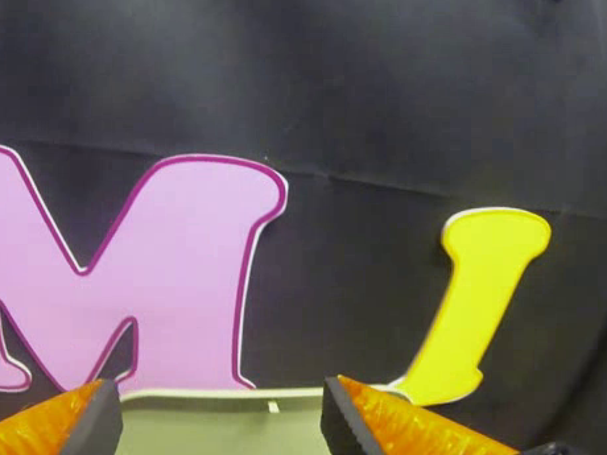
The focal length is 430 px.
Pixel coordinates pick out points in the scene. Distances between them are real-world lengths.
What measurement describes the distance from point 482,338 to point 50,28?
1.812 feet

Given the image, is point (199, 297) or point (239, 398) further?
point (199, 297)

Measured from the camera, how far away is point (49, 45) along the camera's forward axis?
0.262 metres

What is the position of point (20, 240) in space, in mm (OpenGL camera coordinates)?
(-229, -15, -292)

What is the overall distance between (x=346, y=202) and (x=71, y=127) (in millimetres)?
234

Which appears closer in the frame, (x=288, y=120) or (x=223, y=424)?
(x=223, y=424)

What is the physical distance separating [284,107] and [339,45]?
7.9 cm

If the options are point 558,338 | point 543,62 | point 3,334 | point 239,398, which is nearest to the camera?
point 239,398

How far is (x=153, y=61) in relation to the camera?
0.948 feet

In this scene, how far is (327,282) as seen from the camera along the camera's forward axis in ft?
1.231

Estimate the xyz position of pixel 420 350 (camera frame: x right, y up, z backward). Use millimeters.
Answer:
(129, -148, -428)

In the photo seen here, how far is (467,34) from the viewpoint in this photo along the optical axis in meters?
0.351

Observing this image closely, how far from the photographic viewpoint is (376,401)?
127 mm

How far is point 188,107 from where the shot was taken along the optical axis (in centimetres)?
30.5

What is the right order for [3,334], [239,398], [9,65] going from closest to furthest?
[239,398], [9,65], [3,334]

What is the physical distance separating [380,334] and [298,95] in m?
0.265

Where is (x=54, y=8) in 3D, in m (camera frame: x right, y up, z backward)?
(-0.191, 0.201, -0.254)

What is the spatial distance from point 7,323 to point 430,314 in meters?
0.410

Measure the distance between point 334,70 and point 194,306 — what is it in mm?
253

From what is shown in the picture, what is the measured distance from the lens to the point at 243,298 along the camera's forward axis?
35.8 cm

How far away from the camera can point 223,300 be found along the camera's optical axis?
0.353 m

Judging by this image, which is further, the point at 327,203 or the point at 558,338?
the point at 558,338

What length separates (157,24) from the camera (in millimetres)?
282
